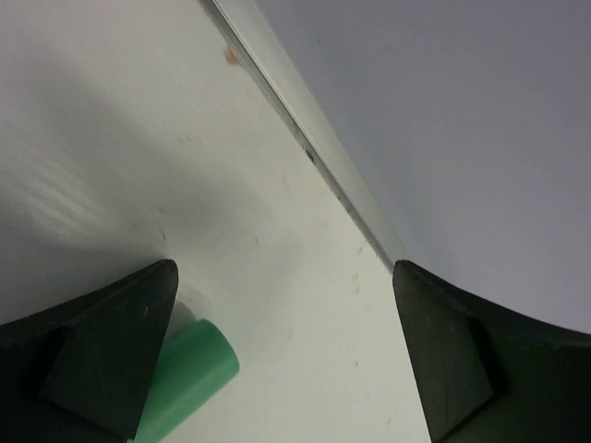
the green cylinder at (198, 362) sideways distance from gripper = Left: 3.4 centimeters.
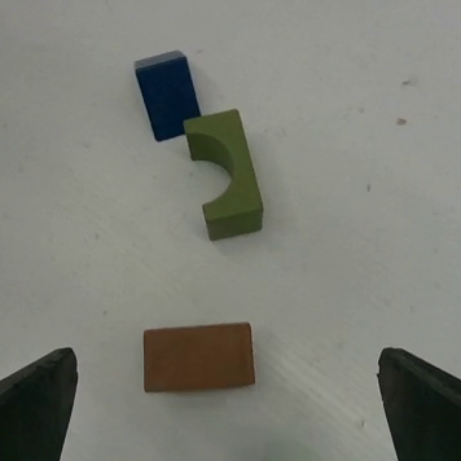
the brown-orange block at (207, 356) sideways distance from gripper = Left: 1.2 centimeters.
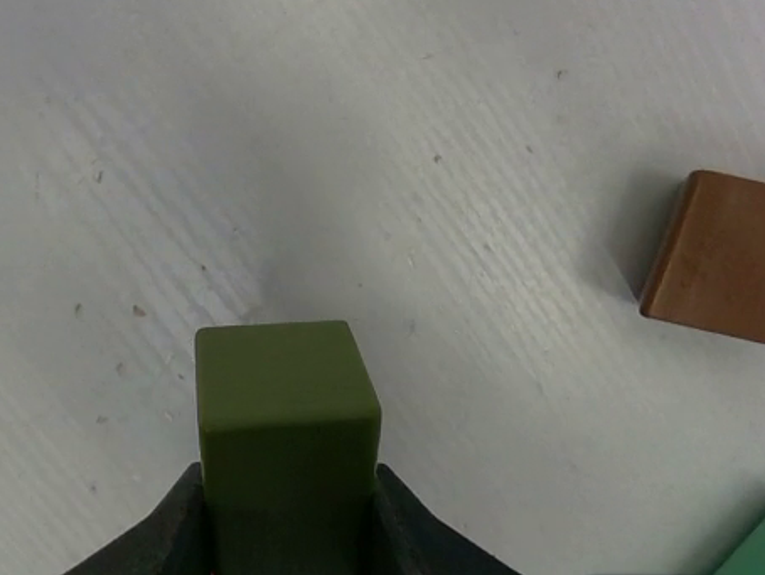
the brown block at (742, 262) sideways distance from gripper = Right: 8.5 centimeters.
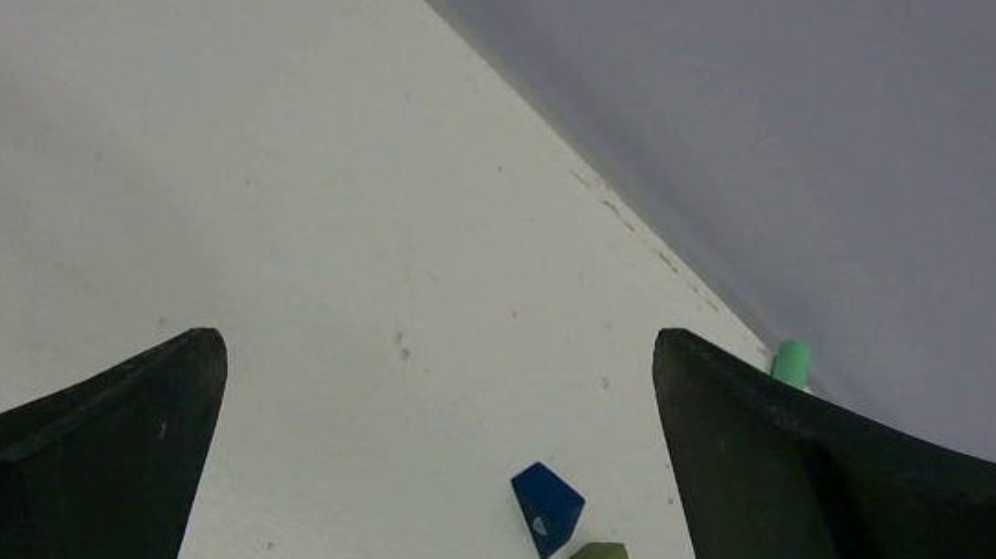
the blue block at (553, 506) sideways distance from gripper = Right: 6.0 centimeters.
